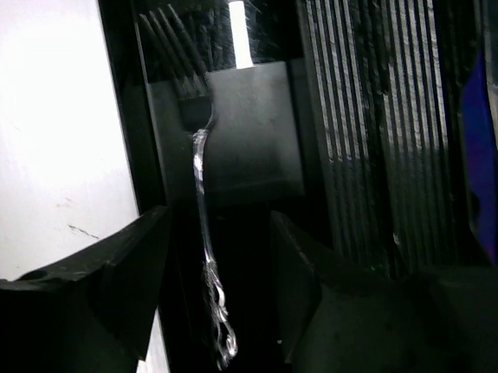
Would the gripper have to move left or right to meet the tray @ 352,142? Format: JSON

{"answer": "right"}

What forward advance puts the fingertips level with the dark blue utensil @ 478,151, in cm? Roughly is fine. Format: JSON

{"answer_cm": 5}

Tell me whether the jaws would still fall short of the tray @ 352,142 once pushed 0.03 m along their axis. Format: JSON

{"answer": true}

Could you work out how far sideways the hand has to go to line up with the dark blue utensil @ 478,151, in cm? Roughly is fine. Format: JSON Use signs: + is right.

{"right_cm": 15}

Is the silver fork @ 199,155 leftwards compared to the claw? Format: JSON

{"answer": true}

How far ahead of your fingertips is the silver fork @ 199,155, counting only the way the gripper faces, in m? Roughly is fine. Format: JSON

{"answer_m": 0.06}

